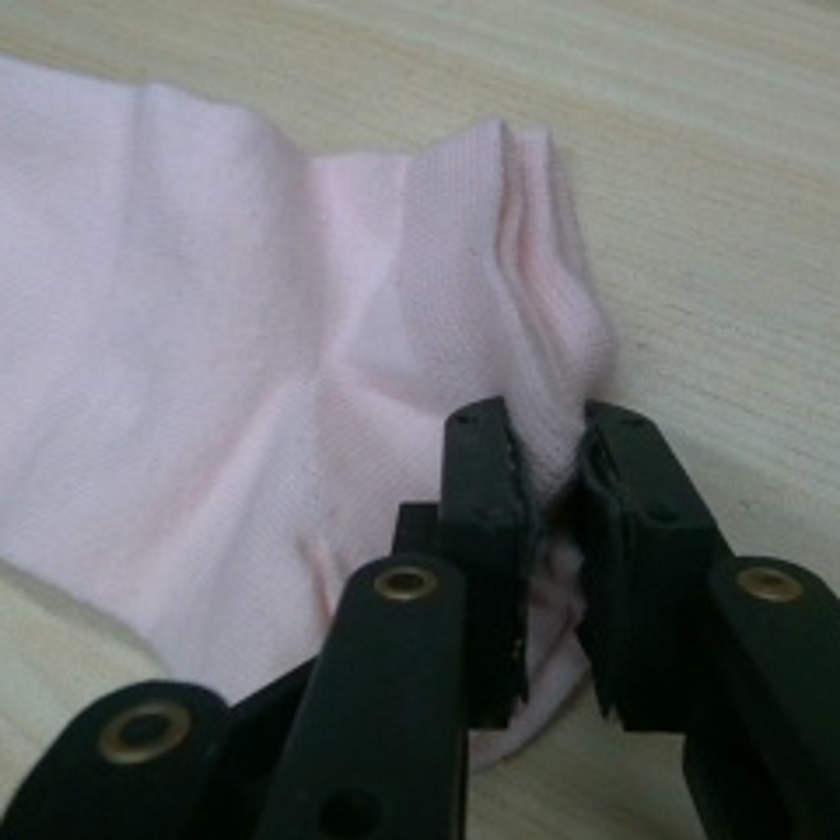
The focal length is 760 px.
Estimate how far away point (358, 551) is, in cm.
9.3
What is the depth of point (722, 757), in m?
0.07
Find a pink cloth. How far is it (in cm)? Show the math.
Pixel: (120, 327)
Opposite edges: (119, 616), (190, 99)
Apparent span = sqrt((190 - 119)**2 + (616 - 99)**2) = 522 px
Real span ~ 7.9 cm
Depth = focal length * real span / apparent span = 760 * 7.9 / 522 = 11.5 cm
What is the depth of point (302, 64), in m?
0.15
